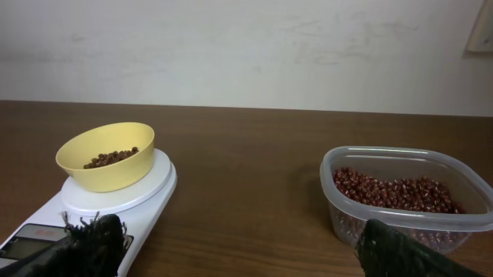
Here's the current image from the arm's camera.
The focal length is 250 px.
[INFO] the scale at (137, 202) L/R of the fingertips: Left.
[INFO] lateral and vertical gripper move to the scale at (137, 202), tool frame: Left: 0.132 metres / down: 0.128 metres.
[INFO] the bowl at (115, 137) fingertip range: 0.347 metres.
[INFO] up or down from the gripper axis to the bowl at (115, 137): Down.
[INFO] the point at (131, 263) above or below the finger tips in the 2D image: Below.
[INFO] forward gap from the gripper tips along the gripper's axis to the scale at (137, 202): 0.171 metres.
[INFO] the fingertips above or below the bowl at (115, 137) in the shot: Below.
